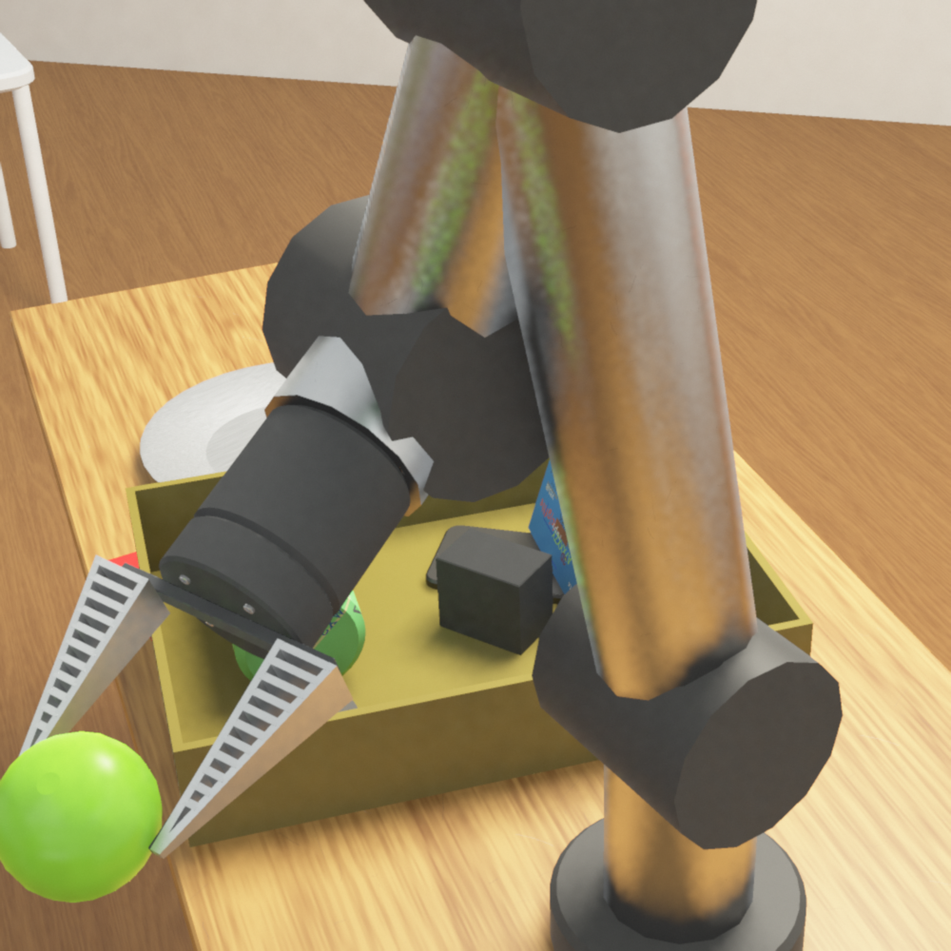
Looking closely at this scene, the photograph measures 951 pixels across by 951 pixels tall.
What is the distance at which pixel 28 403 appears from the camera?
9.112ft

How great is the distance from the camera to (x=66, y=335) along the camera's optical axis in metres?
1.610

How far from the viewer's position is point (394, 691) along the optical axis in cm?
113.7

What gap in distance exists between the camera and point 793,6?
364.6 cm

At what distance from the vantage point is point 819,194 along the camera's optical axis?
133.30 inches

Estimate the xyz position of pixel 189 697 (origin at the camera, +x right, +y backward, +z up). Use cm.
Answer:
(-19.1, -114.0, -14.8)

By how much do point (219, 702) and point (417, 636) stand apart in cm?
14.6

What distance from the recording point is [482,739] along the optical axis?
1.043 m

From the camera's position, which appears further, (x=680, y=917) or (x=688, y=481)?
(x=680, y=917)

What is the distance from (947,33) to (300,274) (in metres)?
3.111

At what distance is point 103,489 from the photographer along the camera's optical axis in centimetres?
137.4

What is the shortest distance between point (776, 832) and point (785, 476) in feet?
5.009

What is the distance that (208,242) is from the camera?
3299 mm

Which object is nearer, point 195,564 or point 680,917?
point 195,564

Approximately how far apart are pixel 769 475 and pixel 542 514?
1.310m

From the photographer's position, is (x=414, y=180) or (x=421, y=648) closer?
(x=414, y=180)

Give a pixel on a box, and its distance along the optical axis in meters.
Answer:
[494,591], 1.148 meters

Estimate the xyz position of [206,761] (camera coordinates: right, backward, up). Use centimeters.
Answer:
(-10.6, -67.4, -11.3)
